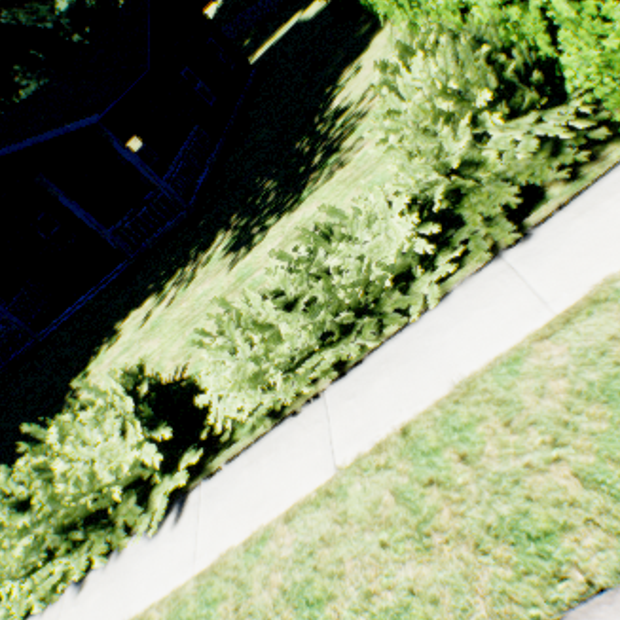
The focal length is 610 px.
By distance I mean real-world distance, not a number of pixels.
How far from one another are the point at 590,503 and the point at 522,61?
4.49 metres

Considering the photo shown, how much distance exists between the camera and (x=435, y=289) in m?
5.90

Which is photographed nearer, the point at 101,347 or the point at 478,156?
the point at 478,156

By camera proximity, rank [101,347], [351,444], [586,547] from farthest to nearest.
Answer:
[101,347] → [351,444] → [586,547]

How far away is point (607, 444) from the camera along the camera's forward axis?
373cm

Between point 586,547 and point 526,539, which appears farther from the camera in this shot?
point 526,539

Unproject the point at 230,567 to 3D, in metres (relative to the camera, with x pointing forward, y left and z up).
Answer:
(5.52, 0.69, -2.24)

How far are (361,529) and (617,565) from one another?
75.2 inches

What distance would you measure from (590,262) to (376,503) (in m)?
2.54

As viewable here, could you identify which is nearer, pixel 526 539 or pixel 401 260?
pixel 526 539

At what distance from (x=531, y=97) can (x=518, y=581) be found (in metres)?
4.38

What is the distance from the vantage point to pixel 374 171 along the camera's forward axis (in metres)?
9.60

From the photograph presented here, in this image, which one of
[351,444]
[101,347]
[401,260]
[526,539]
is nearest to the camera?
[526,539]

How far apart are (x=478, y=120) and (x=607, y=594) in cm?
429

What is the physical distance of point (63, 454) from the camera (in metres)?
7.60

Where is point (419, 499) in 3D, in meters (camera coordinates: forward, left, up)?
(4.49, -0.80, -1.35)

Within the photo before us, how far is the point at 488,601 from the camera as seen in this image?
12.0 ft

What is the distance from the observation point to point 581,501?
11.9 feet

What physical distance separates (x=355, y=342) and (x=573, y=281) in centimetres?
226

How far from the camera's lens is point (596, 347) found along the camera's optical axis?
4242mm

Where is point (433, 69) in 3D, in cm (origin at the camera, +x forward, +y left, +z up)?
(703, -148, 289)

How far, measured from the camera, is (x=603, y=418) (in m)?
3.86

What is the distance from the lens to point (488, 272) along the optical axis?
5.66 meters
